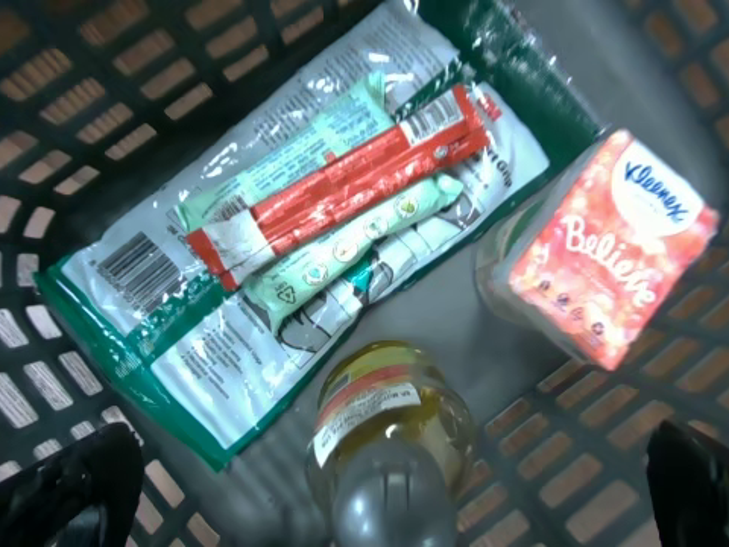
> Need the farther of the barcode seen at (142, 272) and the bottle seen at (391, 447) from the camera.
barcode
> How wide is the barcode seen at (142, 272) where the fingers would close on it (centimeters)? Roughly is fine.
4
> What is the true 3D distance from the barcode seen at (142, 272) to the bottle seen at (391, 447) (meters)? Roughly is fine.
0.19
